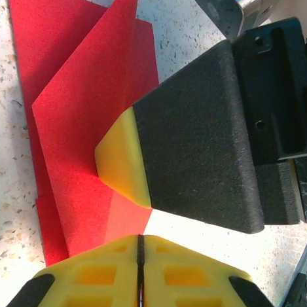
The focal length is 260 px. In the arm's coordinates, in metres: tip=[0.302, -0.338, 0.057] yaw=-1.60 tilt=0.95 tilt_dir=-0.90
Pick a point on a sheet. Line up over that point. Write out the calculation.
Sheet: at (75, 121)
Going straight down, the gripper lands at: (79, 231)
Error right in the picture ≈ -0.005 m
Error up in the picture ≈ 0.052 m
Picture right, in the arm's axes = (cos(yaw), sin(yaw)) = (cos(-1.60), sin(-1.60)) = (-0.029, -1.000)
Picture up, in the arm's axes = (-sin(yaw), cos(yaw)) = (1.000, -0.029)
Move = error right · picture right + error up · picture up = -0.005 · (-0.029, -1.000) + 0.052 · (1.000, -0.029) = (0.052, 0.003) m
Goal = tip + move = (0.302, -0.338) + (0.052, 0.003) = (0.354, -0.335) m
Length of the move = √(0.052² + 0.003²) = 0.052 m
Lined up before the move (within 0.02 m)? 0.052 ≥ 0.02, so no
